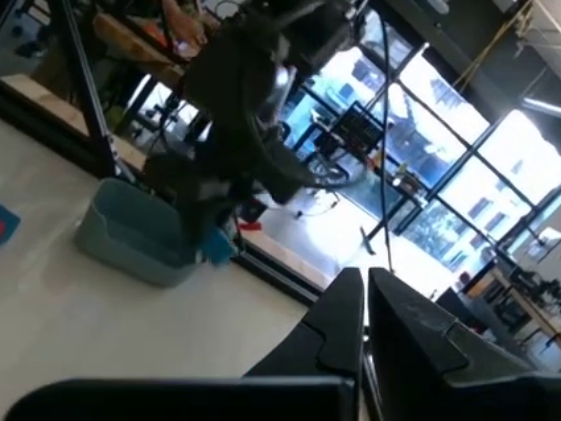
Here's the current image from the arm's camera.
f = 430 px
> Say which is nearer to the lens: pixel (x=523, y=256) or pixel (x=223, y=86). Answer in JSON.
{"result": "pixel (x=223, y=86)"}
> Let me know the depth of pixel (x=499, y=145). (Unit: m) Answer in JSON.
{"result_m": 4.69}
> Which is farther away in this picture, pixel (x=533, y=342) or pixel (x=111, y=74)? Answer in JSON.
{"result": "pixel (x=533, y=342)"}
